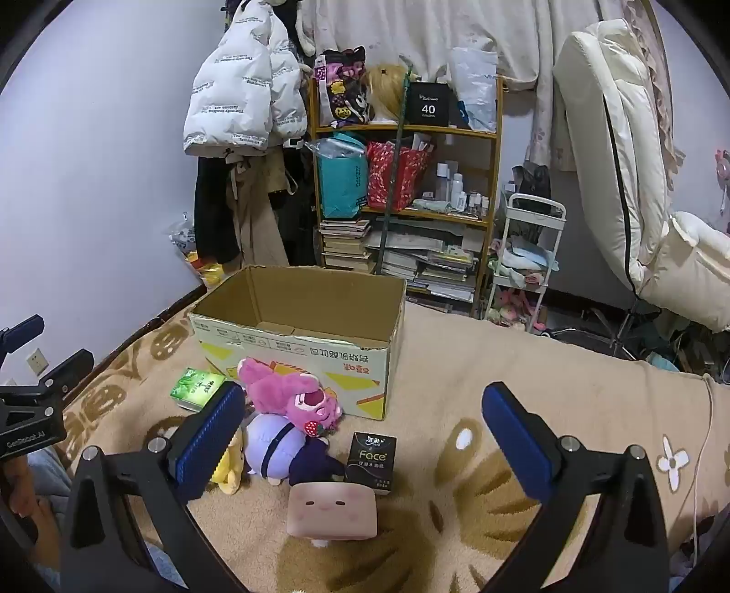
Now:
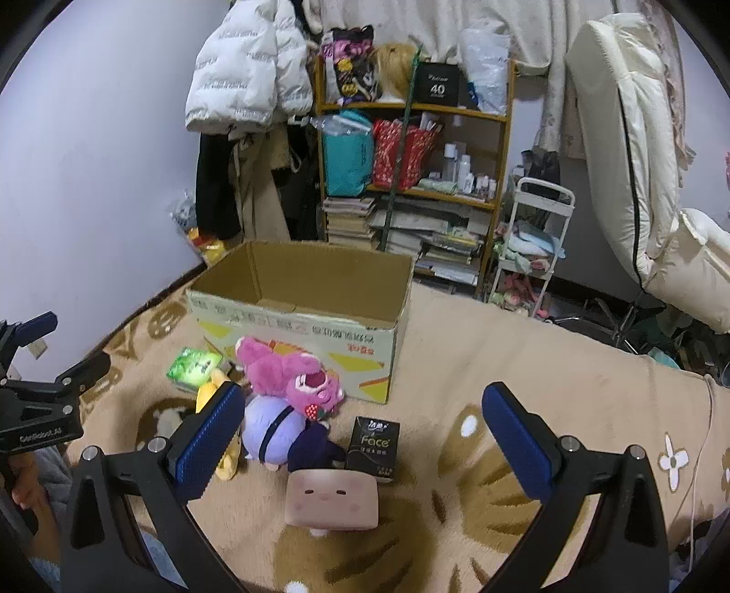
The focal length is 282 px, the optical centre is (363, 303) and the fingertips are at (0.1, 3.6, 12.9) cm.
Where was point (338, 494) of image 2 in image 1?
[338, 505]
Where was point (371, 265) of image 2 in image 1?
[365, 287]
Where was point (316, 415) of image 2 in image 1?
[315, 432]
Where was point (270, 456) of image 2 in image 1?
[272, 471]
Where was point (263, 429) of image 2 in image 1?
[264, 445]
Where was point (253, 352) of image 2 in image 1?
[254, 373]
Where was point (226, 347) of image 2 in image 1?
[229, 368]
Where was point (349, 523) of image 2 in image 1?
[349, 532]
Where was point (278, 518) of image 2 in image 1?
[280, 530]
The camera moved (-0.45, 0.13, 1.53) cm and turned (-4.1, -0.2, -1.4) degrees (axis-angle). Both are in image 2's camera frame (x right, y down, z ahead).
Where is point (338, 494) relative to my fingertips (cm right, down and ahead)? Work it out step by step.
Same point in image 1: (338, 505)
Lens distortion: too large to triangulate
Estimated depth ≈ 18.5 cm
Right of the camera ≈ -2.0 cm
Down from the camera ≈ 15.2 cm
From the fingertips = (right, down, depth) − fingertips = (-2.0, 15.2, 18.5) − (0.1, 3.6, 12.9) = (-2.1, 11.6, 5.6) cm
Between the fingers? no
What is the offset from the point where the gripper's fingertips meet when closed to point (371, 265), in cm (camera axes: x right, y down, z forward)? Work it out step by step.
Same point in image 1: (365, 287)
Lens distortion: small
With the camera's turn undone = (365, 287) rotated by (4.1, 0.2, 1.4) degrees = (367, 267)
Parallax in x = 367 − 371 = -4 px, too small to triangulate
Estimated depth ≈ 36.4 cm
Right of the camera = (x − centre x) × depth / focal length = (371 − 363) × 36.4 / 282 = 1.0 cm
Down from the camera = (y − centre y) × depth / focal length = (265 − 303) × 36.4 / 282 = -4.9 cm
From the fingertips = (right, down, depth) − fingertips = (1.0, -4.9, 36.4) − (0.1, 3.6, 12.9) = (0.9, -8.5, 23.5) cm
Between the fingers? no
